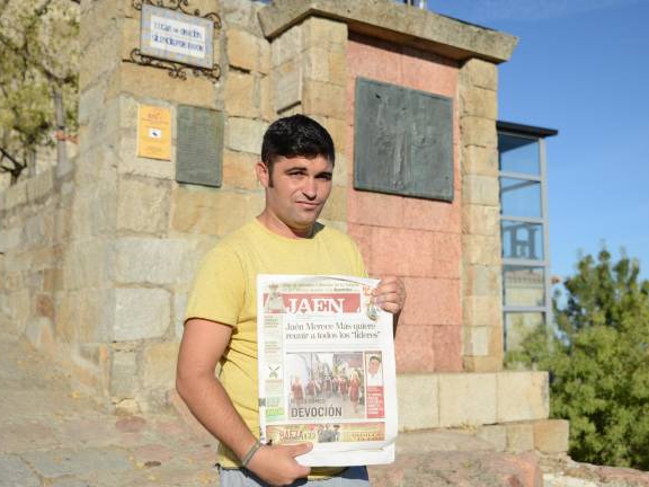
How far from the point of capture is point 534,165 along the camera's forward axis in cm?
1327

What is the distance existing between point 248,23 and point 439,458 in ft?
13.7

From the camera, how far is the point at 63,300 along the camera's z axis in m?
6.30

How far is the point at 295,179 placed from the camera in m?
1.87

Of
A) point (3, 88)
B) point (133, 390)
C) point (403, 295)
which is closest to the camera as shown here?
point (403, 295)

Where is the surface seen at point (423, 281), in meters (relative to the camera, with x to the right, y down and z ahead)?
(0.95, 0.36, 6.84)

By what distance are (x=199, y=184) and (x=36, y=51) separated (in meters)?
10.6

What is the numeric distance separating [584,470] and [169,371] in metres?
3.50

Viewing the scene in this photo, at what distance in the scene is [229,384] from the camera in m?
1.82

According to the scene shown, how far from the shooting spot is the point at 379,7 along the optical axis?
256 inches

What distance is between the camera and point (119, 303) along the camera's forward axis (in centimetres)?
549

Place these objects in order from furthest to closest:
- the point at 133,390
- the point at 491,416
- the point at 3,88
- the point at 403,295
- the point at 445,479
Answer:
the point at 3,88
the point at 491,416
the point at 133,390
the point at 445,479
the point at 403,295

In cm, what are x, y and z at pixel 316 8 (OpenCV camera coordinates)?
(-7, -202, 613)

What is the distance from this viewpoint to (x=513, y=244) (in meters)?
12.7

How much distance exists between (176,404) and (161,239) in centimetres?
130

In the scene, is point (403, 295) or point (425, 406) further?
point (425, 406)

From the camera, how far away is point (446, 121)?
711 centimetres

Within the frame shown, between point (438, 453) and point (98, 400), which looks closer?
point (438, 453)

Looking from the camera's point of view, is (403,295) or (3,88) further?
(3,88)

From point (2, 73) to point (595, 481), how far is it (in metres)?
14.3

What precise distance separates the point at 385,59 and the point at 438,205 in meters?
1.51

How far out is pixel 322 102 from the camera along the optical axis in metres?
6.16

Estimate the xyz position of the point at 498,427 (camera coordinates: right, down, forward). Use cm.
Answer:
(162, 171, 659)
